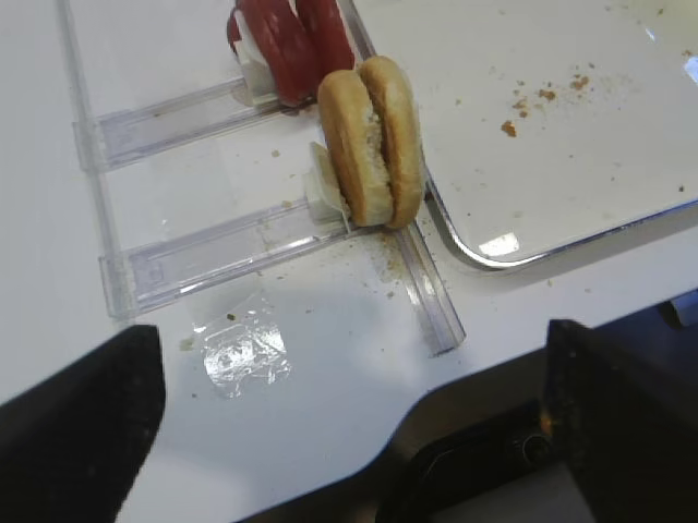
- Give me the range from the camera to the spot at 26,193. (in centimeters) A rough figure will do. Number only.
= 34
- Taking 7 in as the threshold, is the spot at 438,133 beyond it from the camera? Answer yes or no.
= Yes.
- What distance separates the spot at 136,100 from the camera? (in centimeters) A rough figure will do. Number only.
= 37
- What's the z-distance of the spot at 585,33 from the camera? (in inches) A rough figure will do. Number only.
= 15
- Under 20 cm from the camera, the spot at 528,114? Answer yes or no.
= No.
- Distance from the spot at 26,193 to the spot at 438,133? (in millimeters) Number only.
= 268
